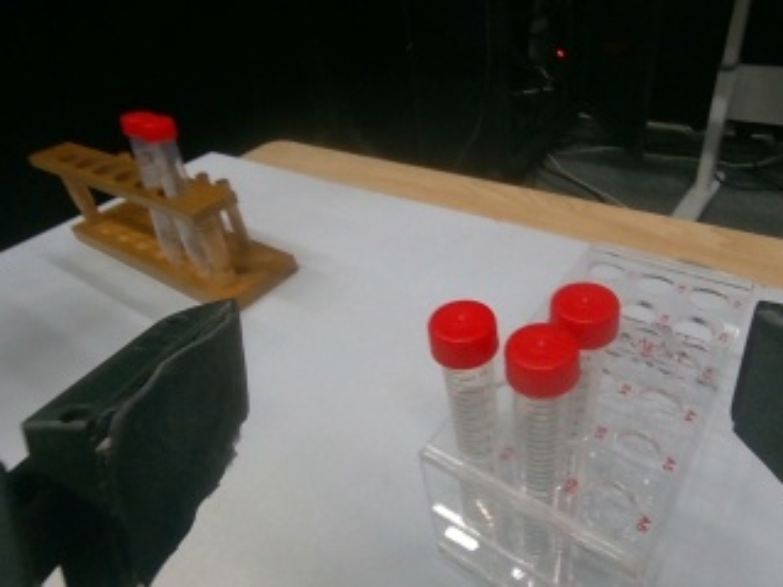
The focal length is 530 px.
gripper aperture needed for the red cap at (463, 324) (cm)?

I'd put it at 1.9cm.

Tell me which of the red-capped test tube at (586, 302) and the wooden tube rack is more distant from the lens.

the wooden tube rack

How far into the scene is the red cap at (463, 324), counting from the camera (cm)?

15.7cm, roughly.

